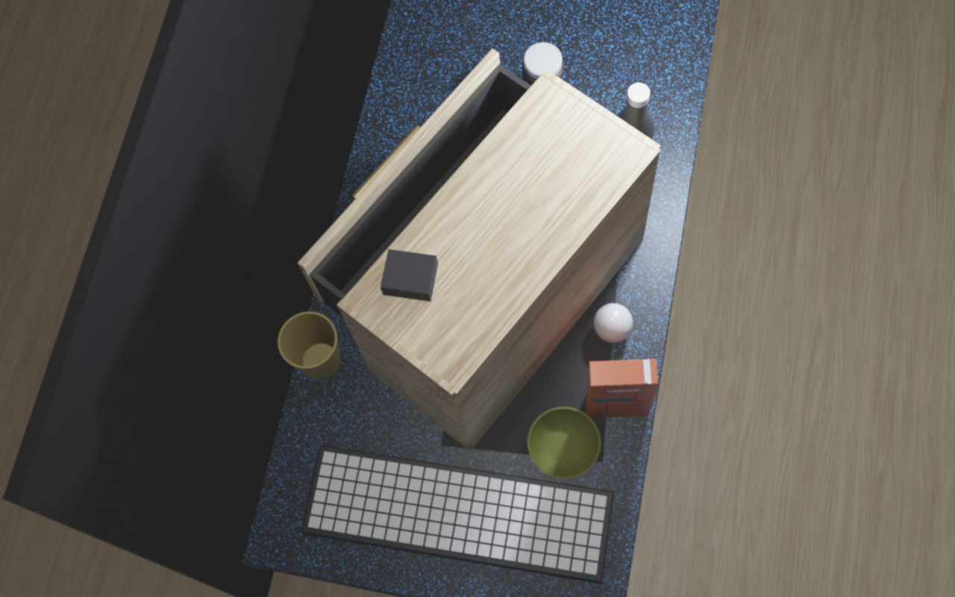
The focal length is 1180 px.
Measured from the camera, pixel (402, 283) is 1.47 meters away.
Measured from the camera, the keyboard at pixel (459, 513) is 1.68 meters away.
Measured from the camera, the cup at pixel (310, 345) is 1.79 meters away.
